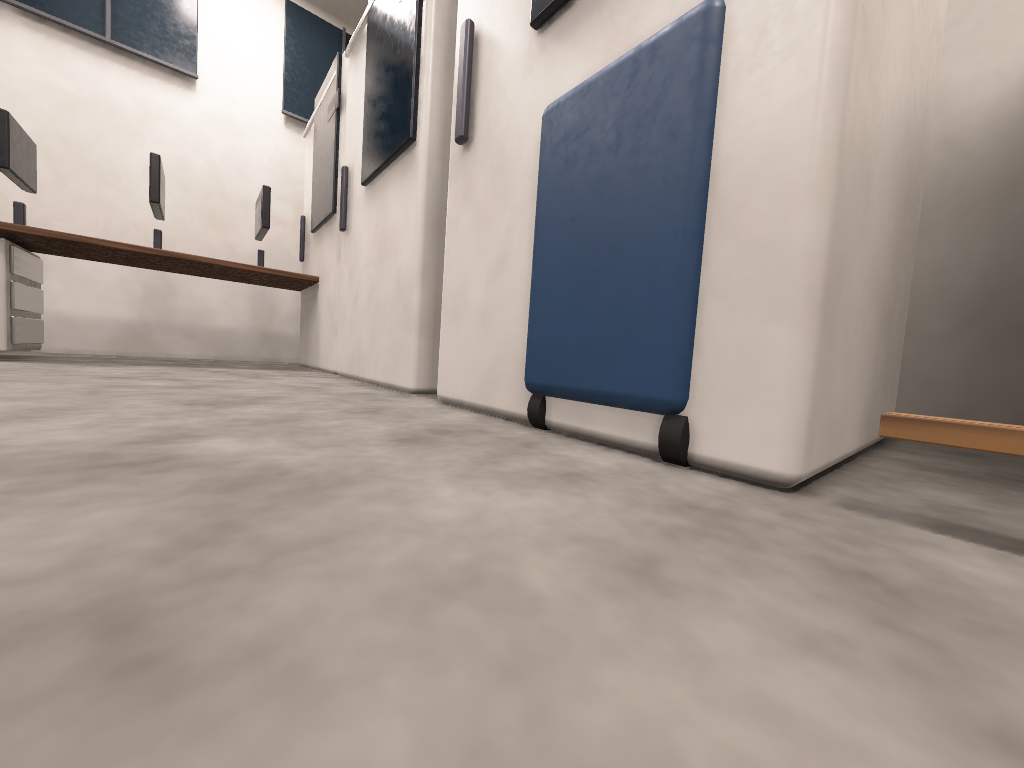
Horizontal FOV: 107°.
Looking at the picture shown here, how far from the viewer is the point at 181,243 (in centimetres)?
396.6

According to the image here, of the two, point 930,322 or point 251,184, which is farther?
point 251,184

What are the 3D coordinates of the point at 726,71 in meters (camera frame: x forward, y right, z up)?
(0.771, 0.434, 0.632)

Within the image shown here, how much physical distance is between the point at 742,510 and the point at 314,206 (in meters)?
3.917

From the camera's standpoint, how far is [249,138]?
167.06 inches

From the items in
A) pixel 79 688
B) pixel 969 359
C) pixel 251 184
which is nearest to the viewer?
pixel 79 688

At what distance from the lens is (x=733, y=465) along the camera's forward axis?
2.479ft

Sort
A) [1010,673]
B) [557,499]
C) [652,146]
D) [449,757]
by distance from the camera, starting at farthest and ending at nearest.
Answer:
[652,146], [557,499], [1010,673], [449,757]

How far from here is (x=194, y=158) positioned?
13.027 ft

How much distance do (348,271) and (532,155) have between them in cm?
192.2

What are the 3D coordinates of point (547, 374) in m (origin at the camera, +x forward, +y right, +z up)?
(1.120, 0.104, 0.028)

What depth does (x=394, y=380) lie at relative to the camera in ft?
6.727

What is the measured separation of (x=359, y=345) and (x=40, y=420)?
1660 mm

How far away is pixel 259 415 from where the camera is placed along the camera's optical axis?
111.2 cm

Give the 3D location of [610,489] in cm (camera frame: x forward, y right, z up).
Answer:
(65.2, 16.8, -18.0)

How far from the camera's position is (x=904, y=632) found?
1.066 feet

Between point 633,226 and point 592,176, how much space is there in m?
0.210

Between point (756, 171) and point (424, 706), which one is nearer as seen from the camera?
point (424, 706)

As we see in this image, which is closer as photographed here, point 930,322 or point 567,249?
point 567,249

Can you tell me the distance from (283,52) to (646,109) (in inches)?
218.27

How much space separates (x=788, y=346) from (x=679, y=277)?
250 mm

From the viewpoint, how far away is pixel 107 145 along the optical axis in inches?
140.91

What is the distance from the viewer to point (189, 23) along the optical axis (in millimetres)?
3809
